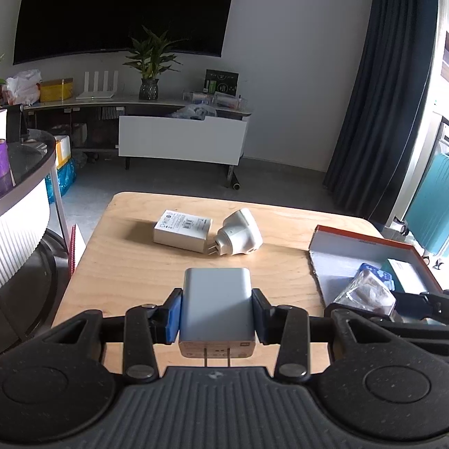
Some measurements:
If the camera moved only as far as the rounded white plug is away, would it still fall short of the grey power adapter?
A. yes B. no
B.

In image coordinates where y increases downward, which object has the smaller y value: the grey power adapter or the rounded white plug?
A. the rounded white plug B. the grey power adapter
A.

